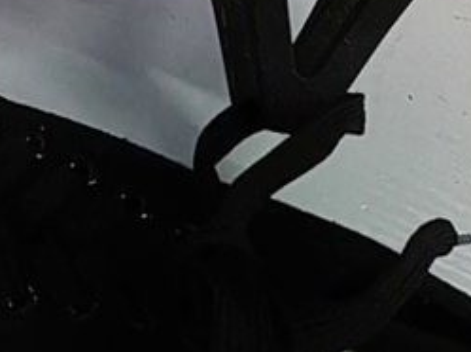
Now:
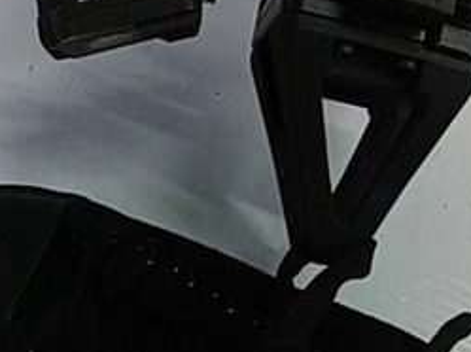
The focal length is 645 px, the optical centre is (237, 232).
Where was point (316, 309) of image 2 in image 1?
[260, 205]
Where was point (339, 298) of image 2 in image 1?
[283, 197]
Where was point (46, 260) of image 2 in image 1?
out of view
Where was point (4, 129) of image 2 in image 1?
out of view
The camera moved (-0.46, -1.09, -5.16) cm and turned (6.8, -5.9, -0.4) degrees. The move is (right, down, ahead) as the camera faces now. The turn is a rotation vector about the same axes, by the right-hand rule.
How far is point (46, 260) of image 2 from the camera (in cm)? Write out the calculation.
Same point in image 1: out of view, so can't triangulate
Estimated depth ~ 22.0 cm
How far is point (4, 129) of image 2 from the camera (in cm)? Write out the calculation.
Same point in image 1: out of view, so can't triangulate
Estimated depth ~ 29.7 cm
